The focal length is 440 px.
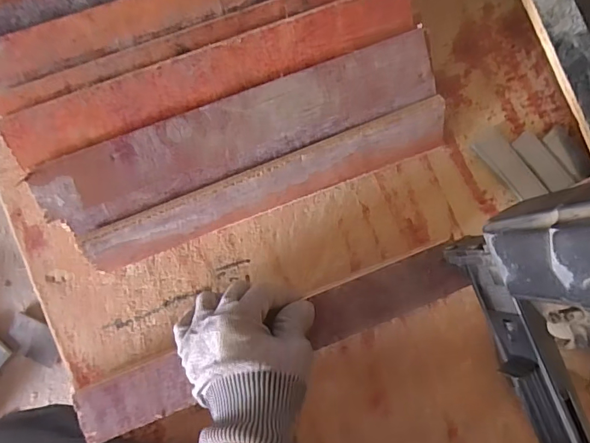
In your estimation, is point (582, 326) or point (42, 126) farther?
point (42, 126)

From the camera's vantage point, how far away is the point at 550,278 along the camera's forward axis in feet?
0.849

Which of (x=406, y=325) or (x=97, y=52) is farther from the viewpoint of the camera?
(x=406, y=325)

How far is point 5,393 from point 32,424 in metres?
0.759

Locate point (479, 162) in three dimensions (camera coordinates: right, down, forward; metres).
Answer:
(0.202, -0.064, 0.477)

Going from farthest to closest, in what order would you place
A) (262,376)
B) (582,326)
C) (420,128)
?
(420,128), (262,376), (582,326)

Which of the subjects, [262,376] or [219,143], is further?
[219,143]

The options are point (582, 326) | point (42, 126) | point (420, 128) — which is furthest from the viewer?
point (420, 128)

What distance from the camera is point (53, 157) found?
378 millimetres

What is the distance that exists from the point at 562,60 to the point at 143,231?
45.4 cm

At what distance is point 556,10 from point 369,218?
0.939 feet

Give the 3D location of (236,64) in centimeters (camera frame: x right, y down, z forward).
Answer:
(-5.2, -13.8, 38.3)

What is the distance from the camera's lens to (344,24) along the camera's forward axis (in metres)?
0.389

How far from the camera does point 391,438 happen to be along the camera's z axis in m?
0.457

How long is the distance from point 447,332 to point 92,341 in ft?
1.222

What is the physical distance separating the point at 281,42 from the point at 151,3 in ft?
0.374

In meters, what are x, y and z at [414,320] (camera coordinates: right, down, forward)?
(0.128, 0.105, 0.465)

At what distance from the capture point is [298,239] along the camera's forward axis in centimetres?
46.5

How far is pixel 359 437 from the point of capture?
0.457 m

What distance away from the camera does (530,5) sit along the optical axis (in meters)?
0.453

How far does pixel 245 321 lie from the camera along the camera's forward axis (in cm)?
34.0

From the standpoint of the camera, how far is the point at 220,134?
1.277 feet

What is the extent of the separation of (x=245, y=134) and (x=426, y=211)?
21.2 centimetres
